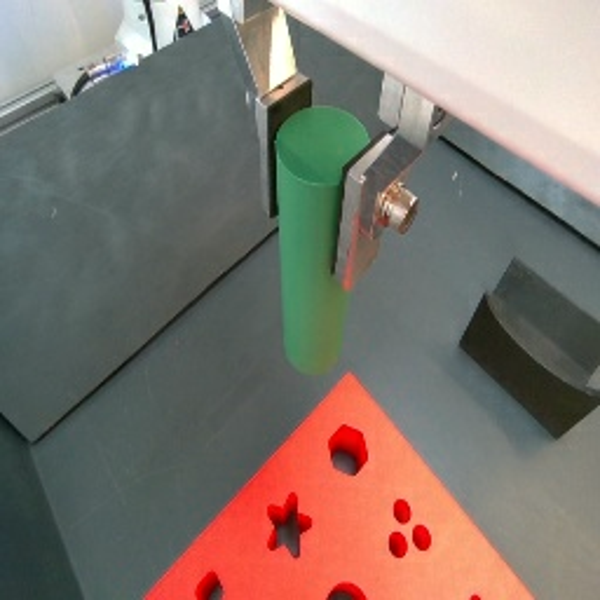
[INFO] pixel (85, 561) depth from viewpoint (cm): 32.9
[INFO] camera range to pixel (416, 134) (cm): 10.9
[INFO] distance from camera to the board at (352, 537) (cm): 29.1
[INFO] which nearer the smooth green peg at (312, 284) or pixel (420, 514): smooth green peg at (312, 284)
